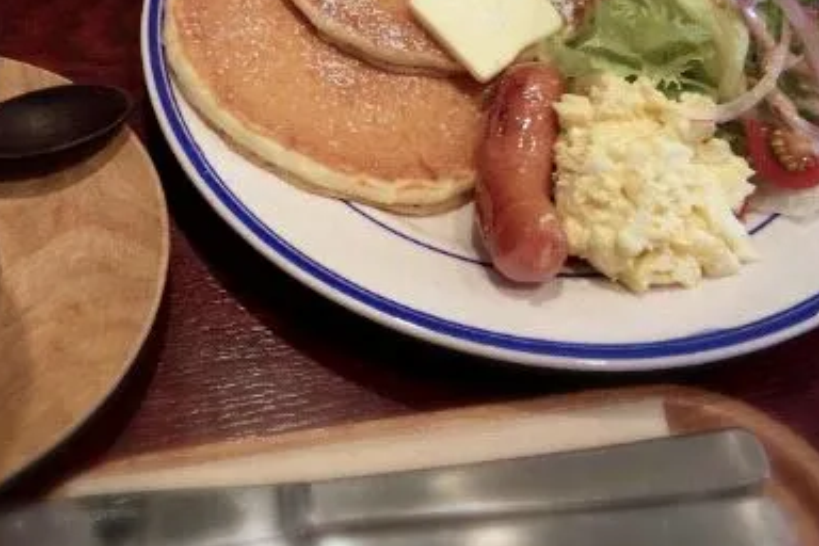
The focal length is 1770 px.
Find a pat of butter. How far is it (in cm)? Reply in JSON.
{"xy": [485, 13], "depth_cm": 52.6}
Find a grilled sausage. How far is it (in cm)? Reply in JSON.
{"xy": [521, 175], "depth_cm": 47.9}
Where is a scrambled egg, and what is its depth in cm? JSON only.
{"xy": [649, 186], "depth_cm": 47.4}
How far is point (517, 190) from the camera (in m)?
0.475
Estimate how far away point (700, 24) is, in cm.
52.3
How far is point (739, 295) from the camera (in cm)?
46.9
